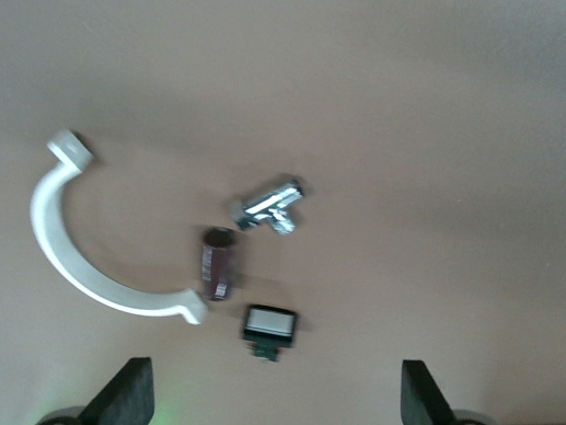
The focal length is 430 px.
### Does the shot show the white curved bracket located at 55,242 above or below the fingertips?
Above.

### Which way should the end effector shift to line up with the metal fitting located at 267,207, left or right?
Left.

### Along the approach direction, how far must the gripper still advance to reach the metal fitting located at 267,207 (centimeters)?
Around 17.0 centimeters.

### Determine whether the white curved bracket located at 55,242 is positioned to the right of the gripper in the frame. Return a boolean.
False

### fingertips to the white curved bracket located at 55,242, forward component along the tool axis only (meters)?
Around 0.212 meters.

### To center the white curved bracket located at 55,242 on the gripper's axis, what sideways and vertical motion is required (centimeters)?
21.0 centimeters left, 2.6 centimeters up.

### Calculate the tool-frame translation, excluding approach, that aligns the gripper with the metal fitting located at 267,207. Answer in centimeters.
1.8 centimeters left, 5.9 centimeters up.

